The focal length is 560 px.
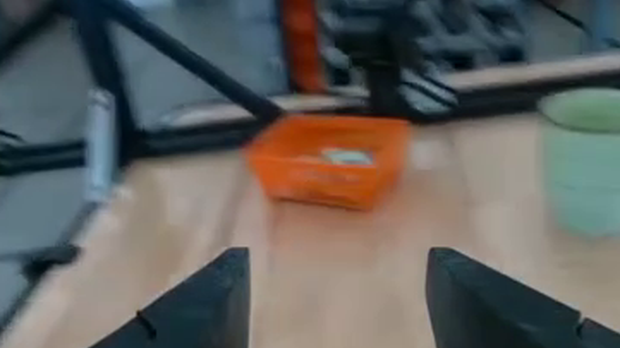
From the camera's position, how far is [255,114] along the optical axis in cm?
72.9

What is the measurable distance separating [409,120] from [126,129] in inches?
14.91

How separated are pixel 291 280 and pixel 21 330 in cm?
23.7

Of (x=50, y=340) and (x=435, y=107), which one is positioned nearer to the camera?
(x=50, y=340)

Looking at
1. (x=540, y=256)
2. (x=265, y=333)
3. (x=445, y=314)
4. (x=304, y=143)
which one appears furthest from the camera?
(x=304, y=143)

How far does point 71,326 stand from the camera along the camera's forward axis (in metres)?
0.46

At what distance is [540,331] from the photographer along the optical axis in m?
0.07

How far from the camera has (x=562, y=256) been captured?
453 millimetres

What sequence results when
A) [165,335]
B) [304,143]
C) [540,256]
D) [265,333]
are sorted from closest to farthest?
1. [165,335]
2. [265,333]
3. [540,256]
4. [304,143]

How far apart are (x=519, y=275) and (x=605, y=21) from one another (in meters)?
2.32

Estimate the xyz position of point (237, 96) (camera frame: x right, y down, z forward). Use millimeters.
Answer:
(-94, -100, 719)

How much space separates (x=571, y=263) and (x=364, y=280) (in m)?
0.16

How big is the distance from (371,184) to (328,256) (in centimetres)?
8.2

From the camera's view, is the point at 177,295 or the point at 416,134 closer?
the point at 177,295

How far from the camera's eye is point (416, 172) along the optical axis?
61.8 centimetres

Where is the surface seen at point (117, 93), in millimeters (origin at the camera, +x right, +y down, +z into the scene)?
(-254, -106, 721)

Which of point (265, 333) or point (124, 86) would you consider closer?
point (265, 333)

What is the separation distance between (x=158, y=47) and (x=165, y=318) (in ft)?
2.18

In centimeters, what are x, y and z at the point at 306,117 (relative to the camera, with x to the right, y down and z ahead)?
(-0.5, -6.6, 65.7)

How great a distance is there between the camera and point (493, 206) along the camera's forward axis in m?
0.53

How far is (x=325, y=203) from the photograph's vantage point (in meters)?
0.57

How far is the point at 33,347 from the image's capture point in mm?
445

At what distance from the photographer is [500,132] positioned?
0.67m
